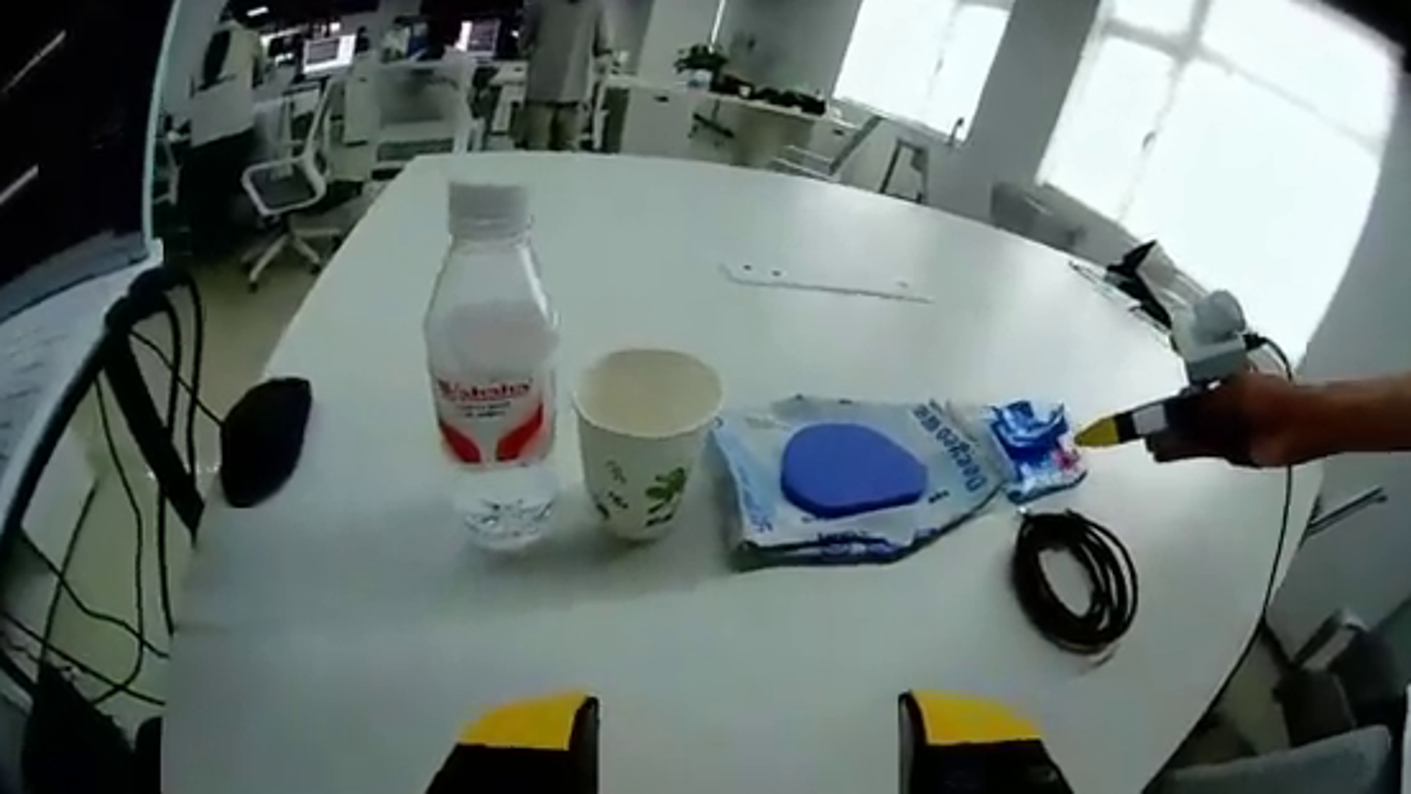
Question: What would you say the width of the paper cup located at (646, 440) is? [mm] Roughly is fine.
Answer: 55

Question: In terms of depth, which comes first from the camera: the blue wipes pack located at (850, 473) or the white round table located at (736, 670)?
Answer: white round table

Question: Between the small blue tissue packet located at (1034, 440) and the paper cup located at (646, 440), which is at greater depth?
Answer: small blue tissue packet

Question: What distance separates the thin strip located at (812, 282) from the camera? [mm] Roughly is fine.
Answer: 601

